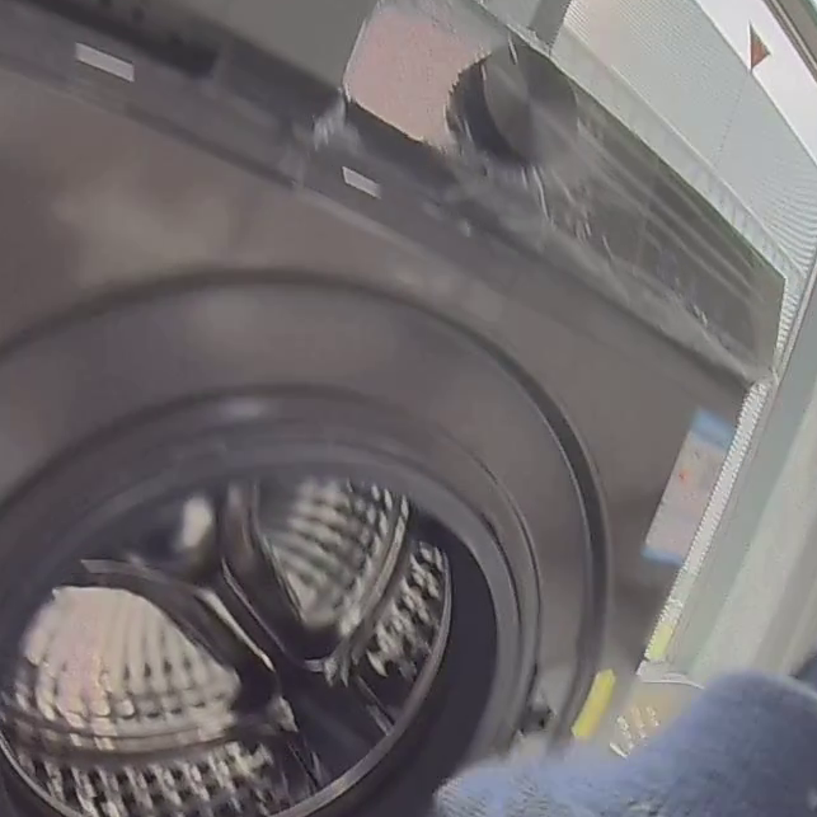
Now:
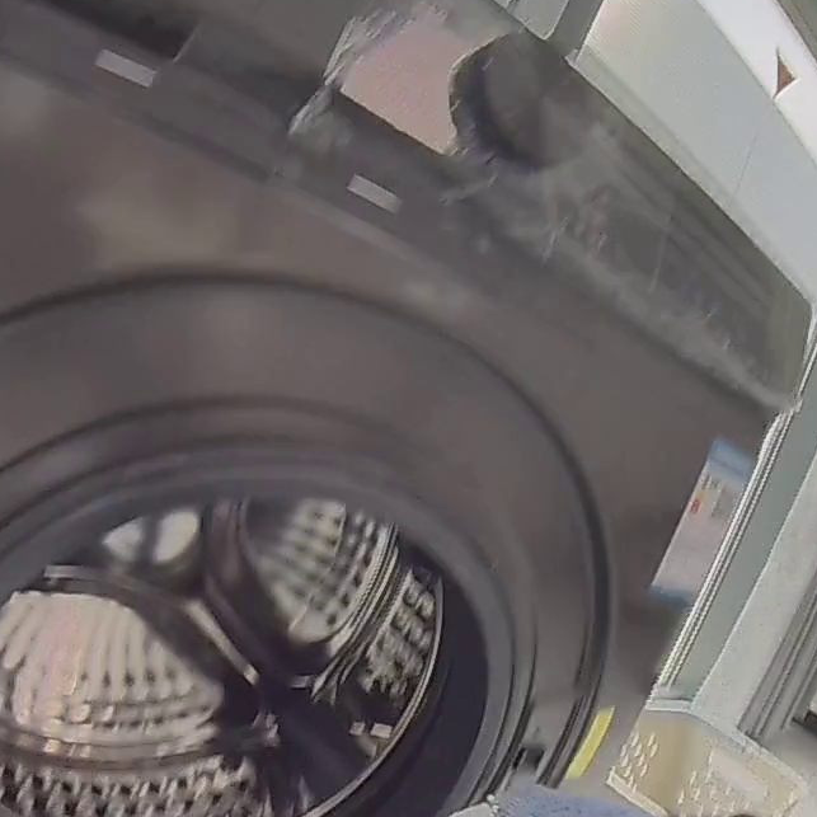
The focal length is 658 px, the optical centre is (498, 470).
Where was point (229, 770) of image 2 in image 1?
[248, 754]
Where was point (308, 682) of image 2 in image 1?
[320, 665]
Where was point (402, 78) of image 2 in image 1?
[406, 87]
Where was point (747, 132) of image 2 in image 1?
[724, 107]
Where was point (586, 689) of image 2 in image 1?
[587, 654]
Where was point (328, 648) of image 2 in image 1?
[338, 631]
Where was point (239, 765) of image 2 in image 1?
[257, 749]
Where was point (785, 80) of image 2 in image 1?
[760, 55]
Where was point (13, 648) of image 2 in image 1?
[38, 646]
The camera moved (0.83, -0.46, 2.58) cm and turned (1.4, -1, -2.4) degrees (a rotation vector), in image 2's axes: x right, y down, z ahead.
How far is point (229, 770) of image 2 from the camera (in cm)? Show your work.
Match in image 1: (248, 754)
Lens distortion: too large to triangulate
Depth by eye ≈ 57.7 cm
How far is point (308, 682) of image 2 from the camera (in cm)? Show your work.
Match in image 1: (320, 665)
Lens distortion: too large to triangulate
Depth by eye ≈ 64.7 cm
